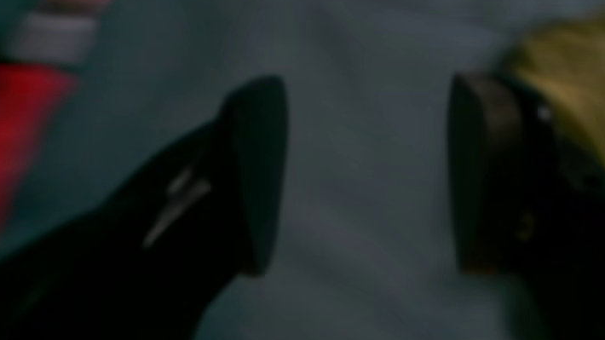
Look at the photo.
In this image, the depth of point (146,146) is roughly 0.197 meters.
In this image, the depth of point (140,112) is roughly 0.197 meters.
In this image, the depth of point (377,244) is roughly 0.207 meters.
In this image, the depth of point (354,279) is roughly 0.205 meters.
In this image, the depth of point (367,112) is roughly 0.209 meters.
